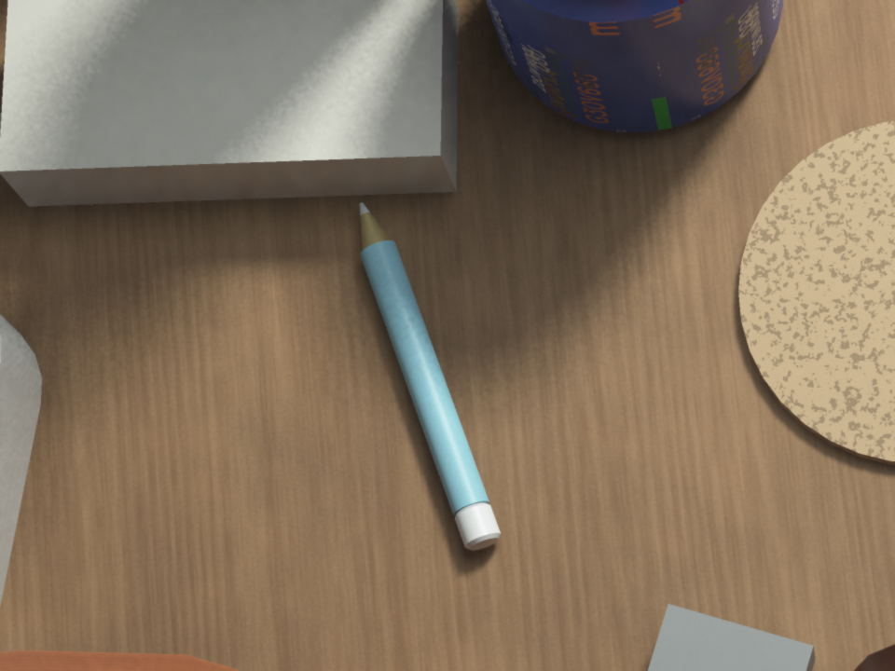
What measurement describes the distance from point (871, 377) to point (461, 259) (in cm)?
11.5

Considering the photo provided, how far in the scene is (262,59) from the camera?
80.9cm

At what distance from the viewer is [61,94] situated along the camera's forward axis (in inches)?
32.08

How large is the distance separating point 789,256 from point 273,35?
0.491 ft

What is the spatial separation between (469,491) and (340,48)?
0.123 meters

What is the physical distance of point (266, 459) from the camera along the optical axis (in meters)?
0.809

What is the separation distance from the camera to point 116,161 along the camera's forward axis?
0.807 metres

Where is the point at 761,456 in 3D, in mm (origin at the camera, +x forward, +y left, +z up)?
(790, -82, -32)

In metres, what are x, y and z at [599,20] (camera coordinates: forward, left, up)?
(0.738, -0.037, 0.077)

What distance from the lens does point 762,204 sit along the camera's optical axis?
0.809m

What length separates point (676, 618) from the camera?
0.762 meters

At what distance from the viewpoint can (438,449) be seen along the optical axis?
0.793 meters

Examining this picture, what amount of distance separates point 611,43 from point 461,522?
5.19 inches

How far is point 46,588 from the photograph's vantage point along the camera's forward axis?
2.651 feet

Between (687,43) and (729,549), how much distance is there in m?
0.132

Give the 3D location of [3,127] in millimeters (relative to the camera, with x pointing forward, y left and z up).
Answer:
(815, 120, 56)

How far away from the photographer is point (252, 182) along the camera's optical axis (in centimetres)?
81.7

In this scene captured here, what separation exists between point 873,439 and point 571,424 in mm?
79
